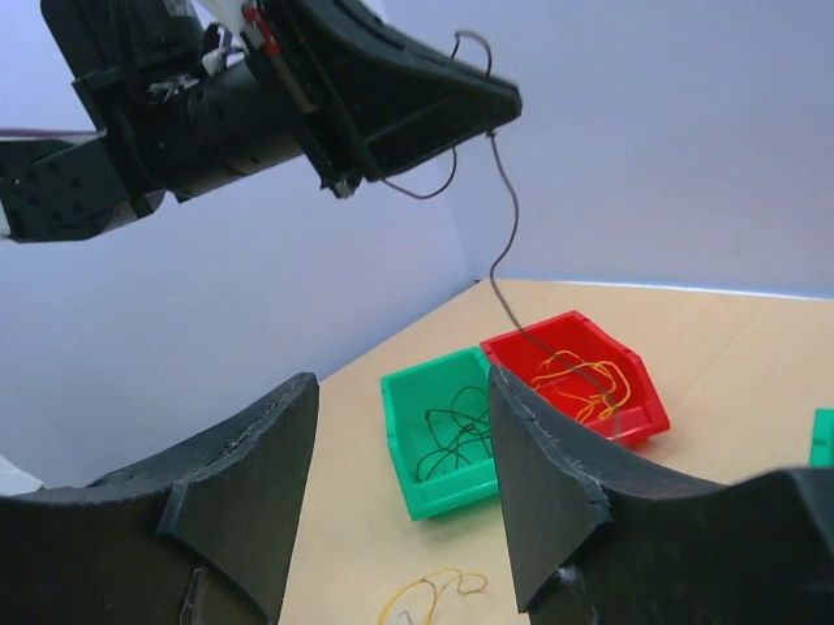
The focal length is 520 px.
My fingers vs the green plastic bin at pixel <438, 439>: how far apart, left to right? Should be 2.7 cm to the right.
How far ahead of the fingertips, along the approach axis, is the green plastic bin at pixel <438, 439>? Roughly 18.0 cm.
